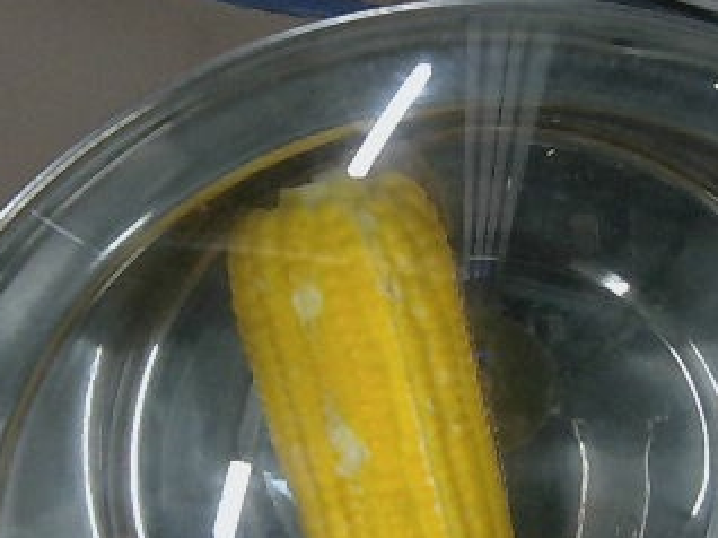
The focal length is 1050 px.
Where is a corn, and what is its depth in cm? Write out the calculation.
Position in the image: (346, 283)
Opposite edges: (267, 415), (470, 353)
Apparent size = sqrt((470 - 267)**2 + (415 - 353)**2) = 212 px
Real size ~ 4.8 cm
Distance = focal length * real size / apparent size = 1050 * 4.8 / 212 = 23.8 cm
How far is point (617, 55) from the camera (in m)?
0.19
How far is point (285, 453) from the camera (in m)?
0.24
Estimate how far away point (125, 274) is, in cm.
20.7
